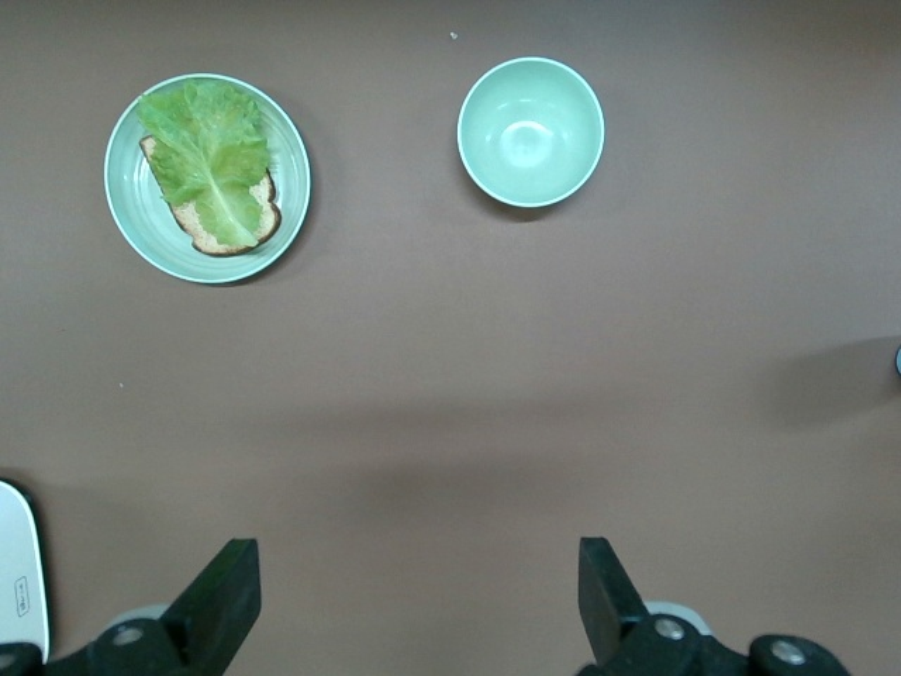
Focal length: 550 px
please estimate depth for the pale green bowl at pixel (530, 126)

53.7 centimeters, roughly.

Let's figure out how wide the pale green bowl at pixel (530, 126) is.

About 13.4 centimeters across.

